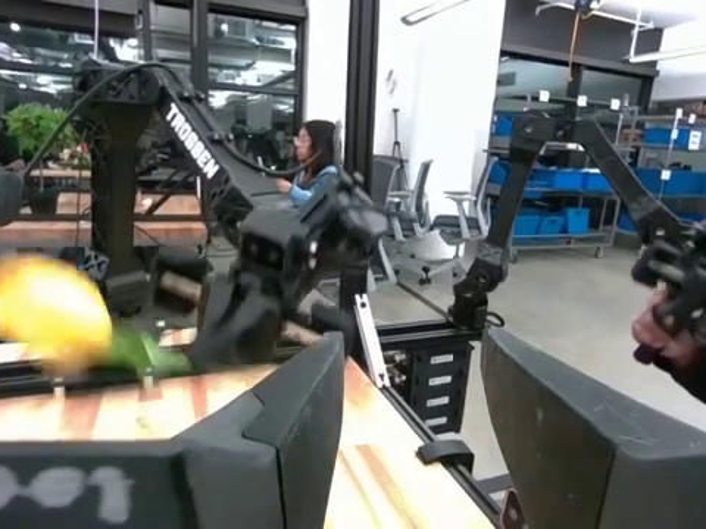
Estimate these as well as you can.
Input: Determine the distance from the point at 283,269 to the point at 600,36. I need it in feet.
Output: 19.5
Input: The point at 418,109 or the point at 202,156: which one is nearer the camera?
Output: point at 202,156
Input: Where along the depth axis is the point at 671,165, counting from the camera? I need it in feet.
Output: 16.6
